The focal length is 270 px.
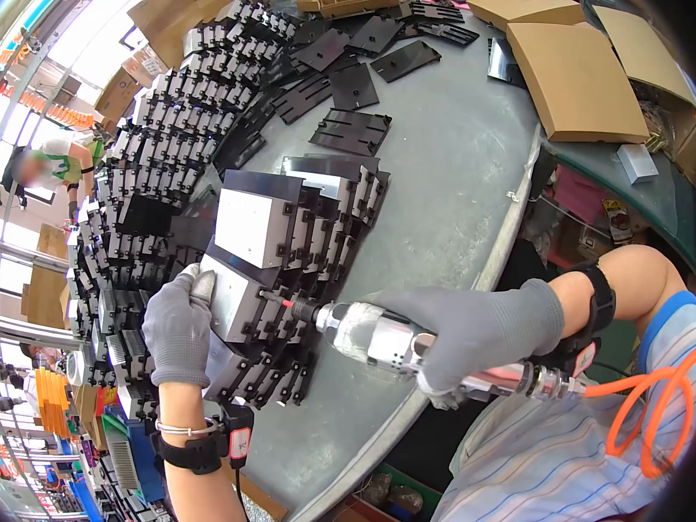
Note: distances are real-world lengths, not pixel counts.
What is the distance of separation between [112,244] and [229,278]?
46.0cm

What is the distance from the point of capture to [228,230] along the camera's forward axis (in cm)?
24.8

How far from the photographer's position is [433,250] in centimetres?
33.3

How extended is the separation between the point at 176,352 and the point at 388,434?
0.282 m

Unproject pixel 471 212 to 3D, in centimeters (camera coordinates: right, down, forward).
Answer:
(16.6, -6.4, 32.5)

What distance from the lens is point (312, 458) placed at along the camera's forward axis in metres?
0.319

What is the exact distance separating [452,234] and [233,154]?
46.6cm

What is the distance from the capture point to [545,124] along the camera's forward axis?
0.945ft

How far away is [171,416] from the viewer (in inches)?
5.96

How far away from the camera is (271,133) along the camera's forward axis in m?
0.504

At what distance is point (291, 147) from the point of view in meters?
0.470

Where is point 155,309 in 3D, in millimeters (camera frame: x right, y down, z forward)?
(-168, 43, 187)

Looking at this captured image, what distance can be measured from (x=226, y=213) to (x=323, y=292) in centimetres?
14.9

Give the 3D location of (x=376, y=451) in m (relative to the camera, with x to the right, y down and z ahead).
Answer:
(0.045, 0.262, 0.299)

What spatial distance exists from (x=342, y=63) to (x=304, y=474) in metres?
0.783

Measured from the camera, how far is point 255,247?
22.9 cm

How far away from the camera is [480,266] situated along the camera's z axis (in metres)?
0.314

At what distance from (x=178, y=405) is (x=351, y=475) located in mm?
286
